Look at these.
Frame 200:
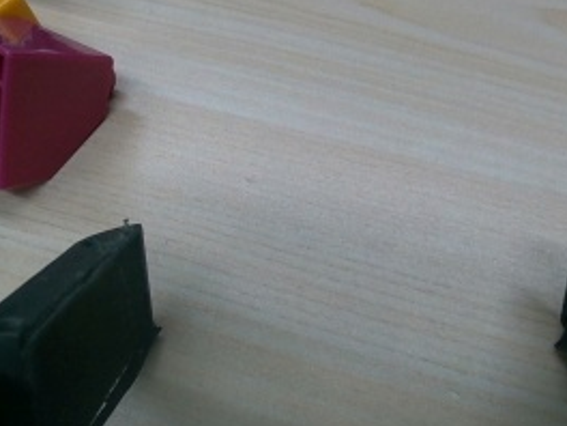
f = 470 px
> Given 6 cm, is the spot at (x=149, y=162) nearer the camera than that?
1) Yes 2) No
2) No
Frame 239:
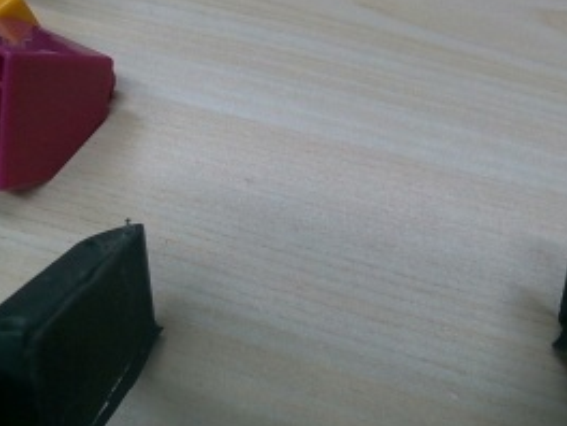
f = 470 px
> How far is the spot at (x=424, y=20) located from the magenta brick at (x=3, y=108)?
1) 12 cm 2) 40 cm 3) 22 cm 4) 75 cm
1) 12 cm
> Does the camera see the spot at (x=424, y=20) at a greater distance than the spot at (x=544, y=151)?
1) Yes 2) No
1) Yes
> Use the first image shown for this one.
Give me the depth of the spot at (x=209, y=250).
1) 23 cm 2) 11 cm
2) 11 cm
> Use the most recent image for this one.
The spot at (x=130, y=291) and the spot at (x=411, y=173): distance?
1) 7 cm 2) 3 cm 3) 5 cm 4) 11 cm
1) 7 cm
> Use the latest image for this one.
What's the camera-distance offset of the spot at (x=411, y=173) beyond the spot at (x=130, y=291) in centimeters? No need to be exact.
4 cm
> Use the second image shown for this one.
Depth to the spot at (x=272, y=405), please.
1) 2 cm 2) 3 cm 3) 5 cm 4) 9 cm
4) 9 cm
